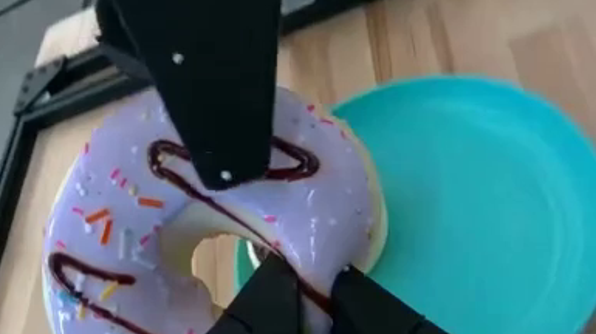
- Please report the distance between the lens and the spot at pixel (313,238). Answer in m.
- 0.09 metres
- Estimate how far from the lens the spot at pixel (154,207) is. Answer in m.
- 0.10 metres
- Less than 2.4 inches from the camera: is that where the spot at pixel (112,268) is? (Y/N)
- N
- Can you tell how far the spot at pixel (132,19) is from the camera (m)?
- 0.08 metres
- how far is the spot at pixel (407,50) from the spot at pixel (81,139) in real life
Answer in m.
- 0.30 metres
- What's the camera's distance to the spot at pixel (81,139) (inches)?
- 18 inches
